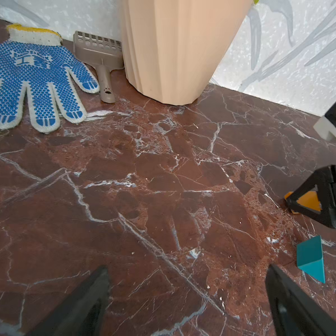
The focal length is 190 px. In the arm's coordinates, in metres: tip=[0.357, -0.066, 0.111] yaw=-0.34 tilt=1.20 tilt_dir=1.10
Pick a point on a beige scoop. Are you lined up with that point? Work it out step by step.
Beige scoop: at (101, 57)
Spot straight below the gripper: (150, 305)
Offset right in the picture ~ -0.131 m
Offset up in the picture ~ 0.332 m
Picture right, in the arm's axes = (cos(yaw), sin(yaw)) = (cos(-0.34), sin(-0.34)) = (0.943, -0.333)
Picture up, in the arm's axes = (-sin(yaw), cos(yaw)) = (0.333, 0.943)
Move = offset right * picture right + offset up * picture up = -0.131 * (0.943, -0.333) + 0.332 * (0.333, 0.943) = (-0.013, 0.357) m
Goal = tip + move = (0.357, -0.066) + (-0.013, 0.357) = (0.344, 0.291) m
Distance to move = sqrt((-0.013)**2 + 0.357**2) = 0.357 m
Lined up (within 0.02 m)? 0.357 >= 0.02, so no
